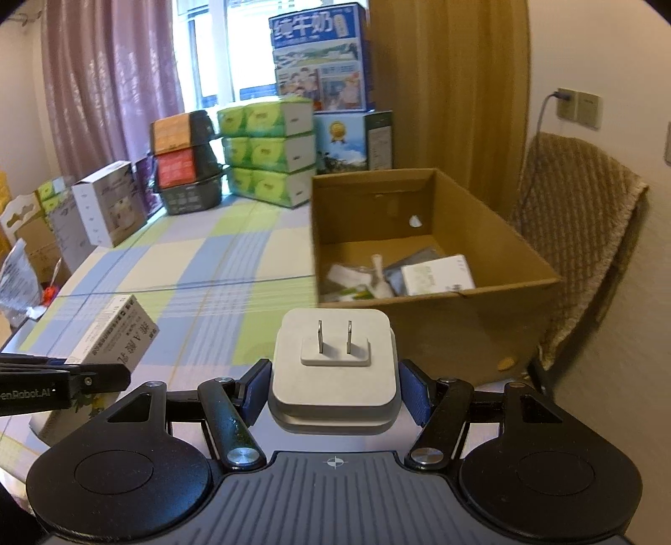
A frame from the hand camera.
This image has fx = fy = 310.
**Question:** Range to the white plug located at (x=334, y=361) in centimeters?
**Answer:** 13 cm

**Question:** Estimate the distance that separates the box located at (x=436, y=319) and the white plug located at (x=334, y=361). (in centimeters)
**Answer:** 13 cm

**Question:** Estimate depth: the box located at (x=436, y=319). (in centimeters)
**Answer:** 23 cm

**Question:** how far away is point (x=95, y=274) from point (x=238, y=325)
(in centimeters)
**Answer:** 43 cm

